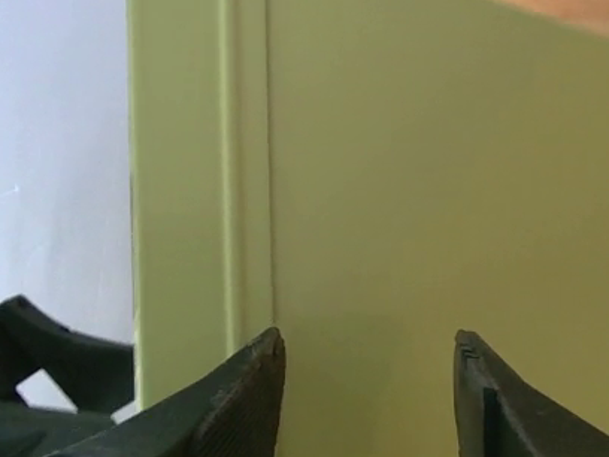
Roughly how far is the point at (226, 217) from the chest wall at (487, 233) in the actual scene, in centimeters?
Approx. 6.9 centimeters.

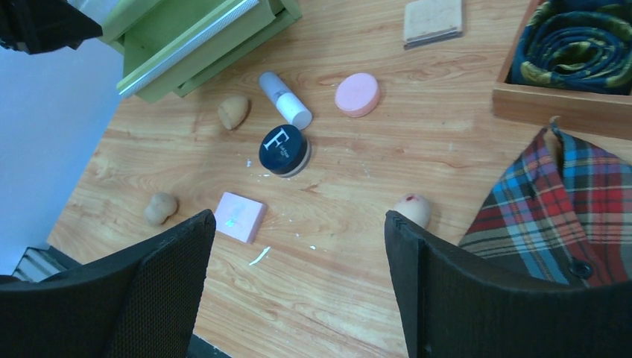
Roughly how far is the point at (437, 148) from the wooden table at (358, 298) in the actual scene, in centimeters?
Approx. 16.8 centimeters.

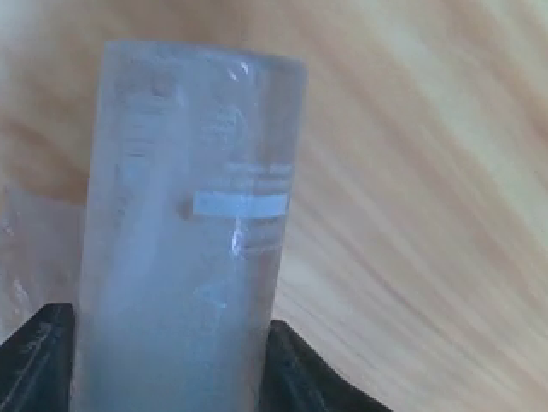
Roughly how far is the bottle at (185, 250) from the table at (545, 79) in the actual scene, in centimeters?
Approx. 9.6 centimeters.

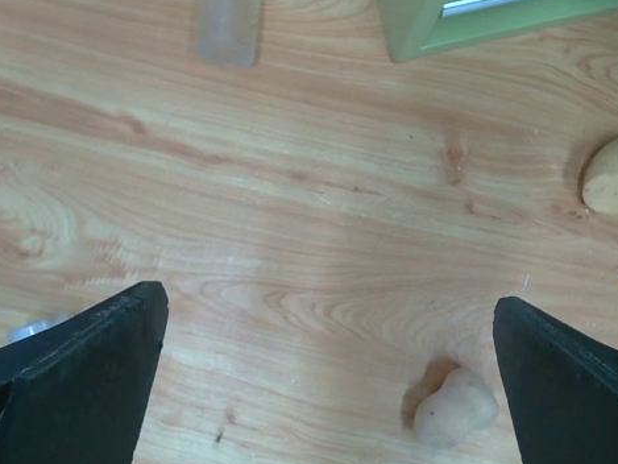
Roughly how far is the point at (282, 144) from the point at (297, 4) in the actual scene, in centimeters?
Approx. 9.5 centimeters.

